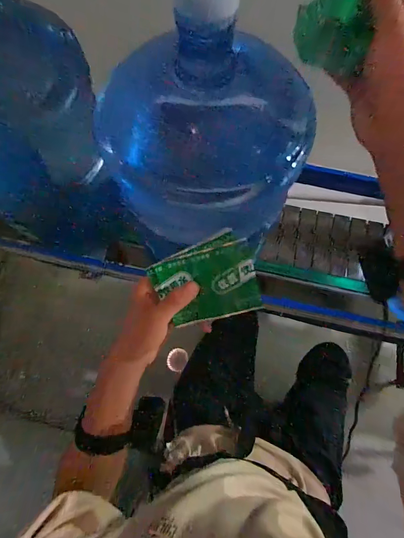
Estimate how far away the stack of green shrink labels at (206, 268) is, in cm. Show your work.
Edge pixels: (156, 294), (257, 246)
Actual size ~ 11.8 cm
Apparent size = sqrt((257 - 156)**2 + (294 - 246)**2) = 112 px
Focal length ~ 300 px
Depth = focal length * actual size / apparent size = 300 * 11.8 / 112 = 31.6 cm
